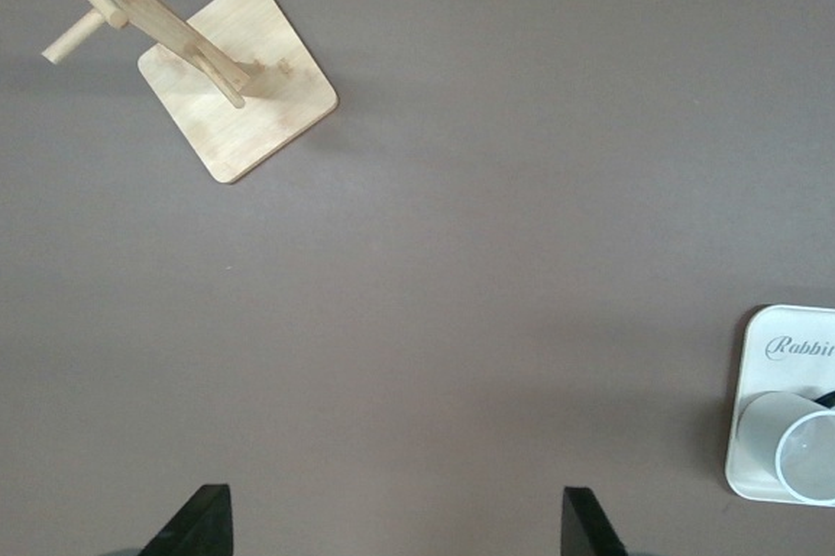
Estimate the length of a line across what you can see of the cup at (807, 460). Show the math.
Real span ≈ 10.3 cm
Edges: (807, 398), (807, 503)
Span in pixels = 503 - 398 = 105 px
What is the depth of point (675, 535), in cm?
64.2
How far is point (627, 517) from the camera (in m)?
0.642
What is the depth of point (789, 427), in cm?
54.2
